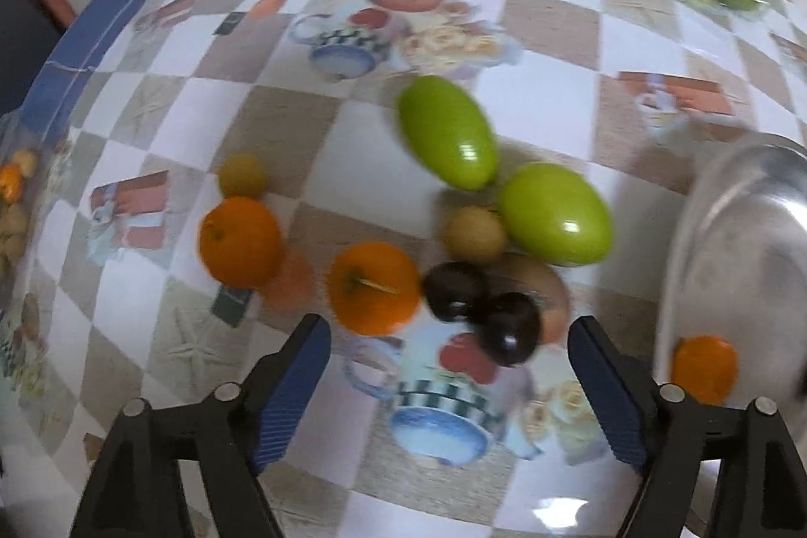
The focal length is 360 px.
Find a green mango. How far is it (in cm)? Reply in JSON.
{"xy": [447, 132], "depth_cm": 14.4}
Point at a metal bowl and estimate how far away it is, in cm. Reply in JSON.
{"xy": [735, 263], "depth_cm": 15.4}
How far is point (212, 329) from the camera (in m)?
0.148
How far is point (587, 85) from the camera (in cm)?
18.6
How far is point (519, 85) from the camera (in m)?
0.185
